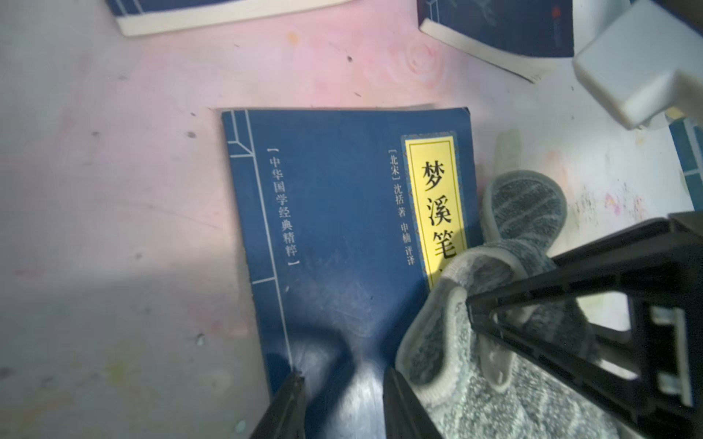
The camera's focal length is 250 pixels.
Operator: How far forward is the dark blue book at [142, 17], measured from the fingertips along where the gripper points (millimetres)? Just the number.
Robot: 56
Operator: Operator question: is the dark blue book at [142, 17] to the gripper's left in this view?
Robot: Yes.
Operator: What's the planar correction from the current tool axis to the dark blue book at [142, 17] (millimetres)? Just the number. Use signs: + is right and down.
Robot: (-76, -115)
